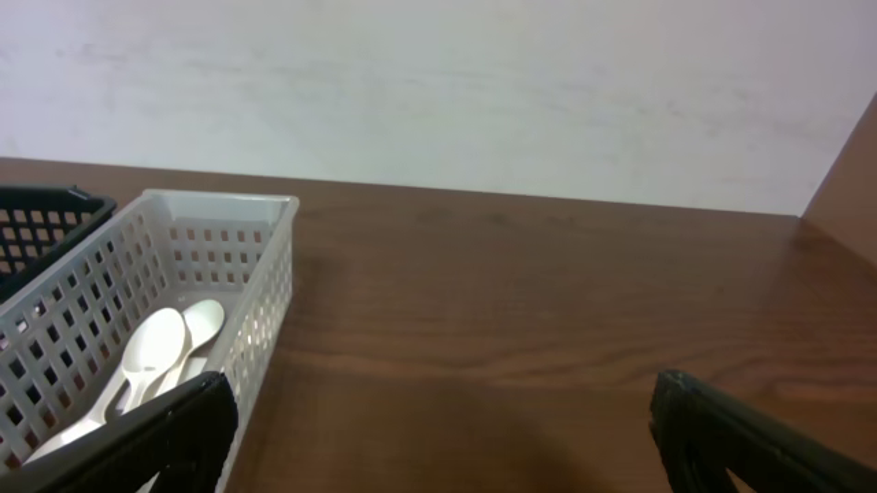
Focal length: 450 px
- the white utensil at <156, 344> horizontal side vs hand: Left.
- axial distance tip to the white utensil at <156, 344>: 0.180 m.
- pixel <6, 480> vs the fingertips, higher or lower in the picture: Lower.
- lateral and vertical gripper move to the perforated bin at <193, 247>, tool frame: Left: 0.201 m, down: 0.083 m.
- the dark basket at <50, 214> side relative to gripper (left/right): Left.
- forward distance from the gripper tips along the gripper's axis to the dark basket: 0.264 m.
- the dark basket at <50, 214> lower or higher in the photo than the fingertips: Higher.
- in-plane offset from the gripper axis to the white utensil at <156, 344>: Left: 0.196 m, down: 0.122 m.
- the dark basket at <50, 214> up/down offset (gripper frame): Down: 0.056 m.
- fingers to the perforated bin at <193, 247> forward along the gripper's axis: 0.259 m.
